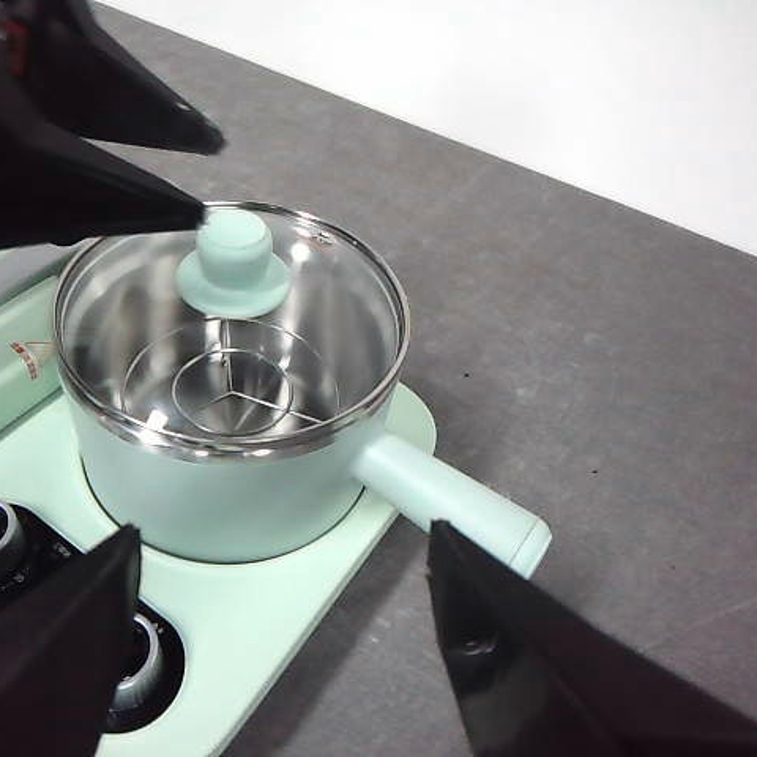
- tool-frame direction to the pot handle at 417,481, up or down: Down.
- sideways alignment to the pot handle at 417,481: 5.5 centimetres to the right.
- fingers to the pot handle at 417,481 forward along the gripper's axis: 15.5 centimetres.
